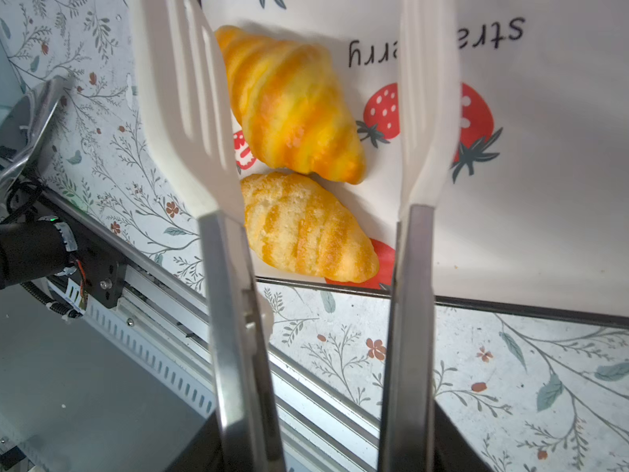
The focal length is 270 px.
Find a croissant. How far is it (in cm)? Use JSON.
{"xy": [293, 116], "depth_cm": 16.5}
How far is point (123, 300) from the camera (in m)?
0.321
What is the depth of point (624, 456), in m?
0.178
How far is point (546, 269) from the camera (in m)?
0.173
